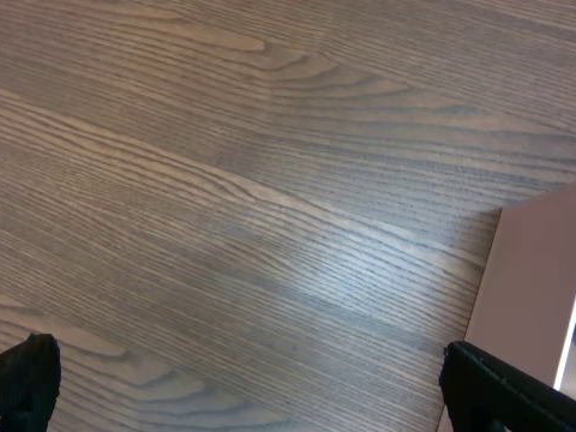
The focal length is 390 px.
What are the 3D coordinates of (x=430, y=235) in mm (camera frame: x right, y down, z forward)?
(111, 16, 316)

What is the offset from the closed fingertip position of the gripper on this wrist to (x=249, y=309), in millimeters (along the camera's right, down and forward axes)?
(-22, 39, 208)

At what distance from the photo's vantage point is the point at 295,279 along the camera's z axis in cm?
30.8

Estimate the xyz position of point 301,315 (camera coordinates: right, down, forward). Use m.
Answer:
(0.010, 0.077, 0.303)

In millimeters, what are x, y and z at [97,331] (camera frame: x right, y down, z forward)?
(-152, 92, 297)

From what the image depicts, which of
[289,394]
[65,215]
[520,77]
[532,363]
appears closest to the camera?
[532,363]

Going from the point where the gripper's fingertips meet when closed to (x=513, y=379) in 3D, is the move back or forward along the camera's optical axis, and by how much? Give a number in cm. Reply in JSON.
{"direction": "back", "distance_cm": 1.8}

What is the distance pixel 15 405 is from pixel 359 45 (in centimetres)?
35.1

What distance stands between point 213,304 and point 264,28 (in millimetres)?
245

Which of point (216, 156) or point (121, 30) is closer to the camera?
point (216, 156)

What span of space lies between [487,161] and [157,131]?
0.902 ft

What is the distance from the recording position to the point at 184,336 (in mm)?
298

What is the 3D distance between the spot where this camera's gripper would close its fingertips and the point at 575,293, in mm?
191

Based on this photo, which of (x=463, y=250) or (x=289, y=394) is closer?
(x=289, y=394)

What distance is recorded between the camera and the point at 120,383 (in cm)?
29.1

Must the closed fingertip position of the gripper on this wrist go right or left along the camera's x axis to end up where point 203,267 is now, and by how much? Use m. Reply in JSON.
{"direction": "left", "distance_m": 0.059}

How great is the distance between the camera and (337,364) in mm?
297

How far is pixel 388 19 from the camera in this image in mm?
351

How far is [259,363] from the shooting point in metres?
0.296

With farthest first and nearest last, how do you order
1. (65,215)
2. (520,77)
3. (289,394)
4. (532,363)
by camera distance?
(520,77) > (65,215) > (289,394) > (532,363)

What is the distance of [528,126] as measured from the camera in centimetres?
33.5

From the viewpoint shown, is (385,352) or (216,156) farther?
(216,156)

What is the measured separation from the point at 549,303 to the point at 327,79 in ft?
0.752

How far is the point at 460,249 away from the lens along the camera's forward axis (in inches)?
12.39

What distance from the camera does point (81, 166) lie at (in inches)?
12.69

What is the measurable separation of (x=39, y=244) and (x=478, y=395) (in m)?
0.336

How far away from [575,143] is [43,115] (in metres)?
0.451
